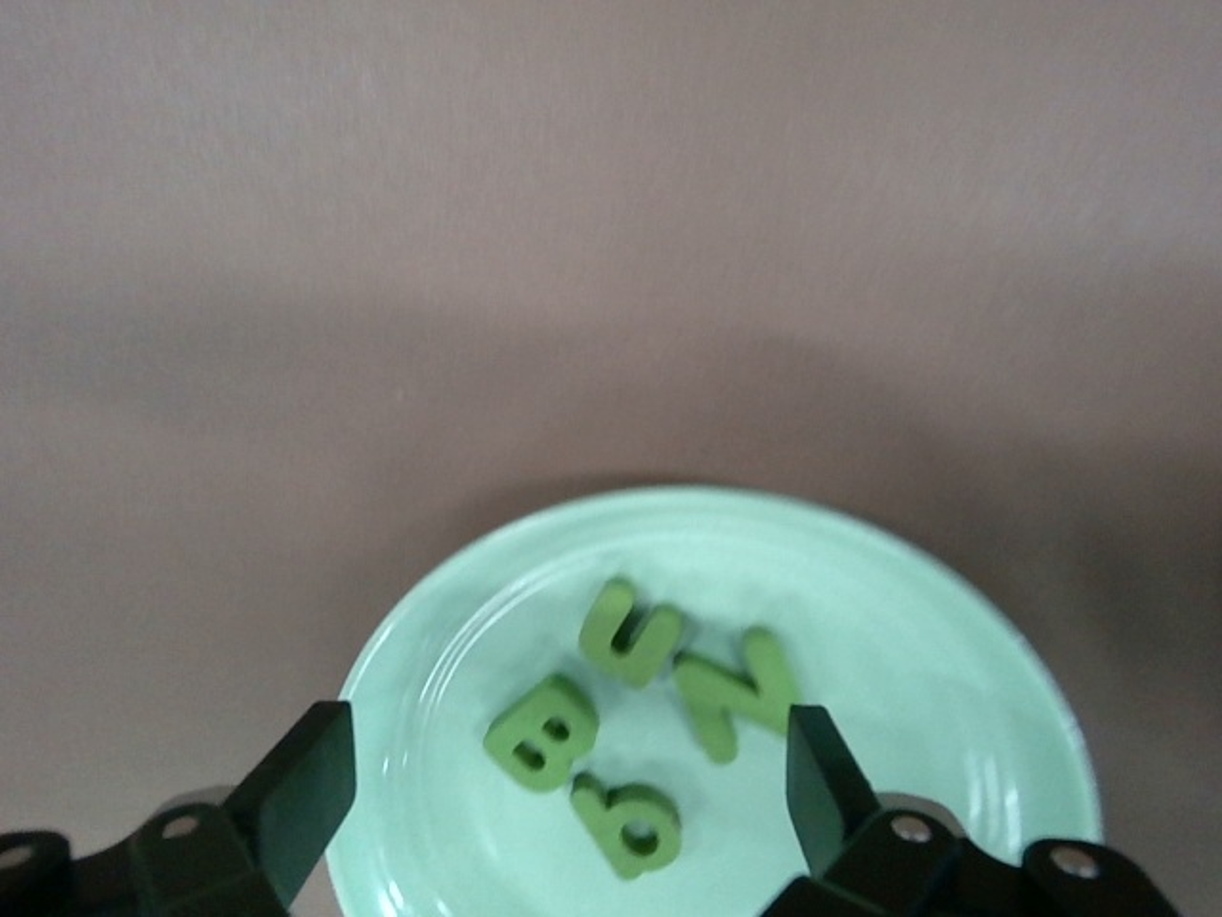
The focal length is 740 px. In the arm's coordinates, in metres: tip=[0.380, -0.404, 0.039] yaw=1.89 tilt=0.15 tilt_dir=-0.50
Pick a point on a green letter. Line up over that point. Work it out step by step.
Green letter: pixel (537, 740)
Going straight down, the gripper lands at: (595, 664)
Offset right in the picture ≈ -0.016 m
Offset up in the picture ≈ -0.020 m
Picture right, in the arm's axes = (cos(yaw), sin(yaw)) = (cos(1.89), sin(1.89)) = (-0.314, 0.949)
Picture up, in the arm's axes = (-sin(yaw), cos(yaw)) = (-0.949, -0.314)
Move = offset right × picture right + offset up × picture up = -0.016 × (-0.314, 0.949) + (-0.020) × (-0.949, -0.314) = (0.024, -0.009) m
Target = tip + move = (0.380, -0.404) + (0.024, -0.009) = (0.404, -0.413) m
Length of the move = √(0.024² + (-0.009)²) = 0.026 m
Already lined up (within 0.02 m)? 0.026 ≥ 0.02, so no
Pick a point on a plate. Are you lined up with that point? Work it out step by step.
Plate: pixel (948, 711)
Going straight down, the gripper lands at: (595, 664)
Offset right in the picture ≈ 0.093 m
Offset up in the picture ≈ -0.008 m
Picture right, in the arm's axes = (cos(yaw), sin(yaw)) = (cos(1.89), sin(1.89)) = (-0.314, 0.949)
Picture up, in the arm's axes = (-sin(yaw), cos(yaw)) = (-0.949, -0.314)
Move = offset right × picture right + offset up × picture up = 0.093 × (-0.314, 0.949) + (-0.008) × (-0.949, -0.314) = (-0.022, 0.091) m
Target = tip + move = (0.380, -0.404) + (-0.022, 0.091) = (0.358, -0.313) m
Length of the move = √((-0.022)² + 0.091²) = 0.094 m
Lined up (within 0.02 m)? 0.094 ≥ 0.02, so no
